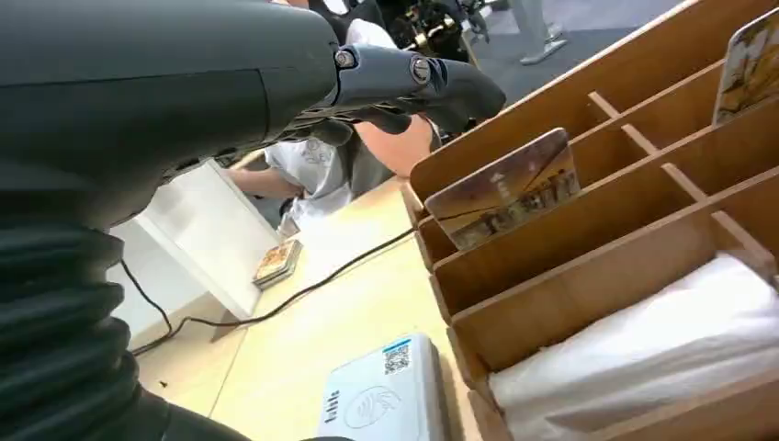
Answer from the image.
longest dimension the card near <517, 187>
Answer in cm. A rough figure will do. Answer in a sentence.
Along its longest axis, the card near <517, 187> measures 6 cm.
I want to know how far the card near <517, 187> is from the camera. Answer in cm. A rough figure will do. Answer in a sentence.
In this image, the depth of the card near <517, 187> is roughly 15 cm.
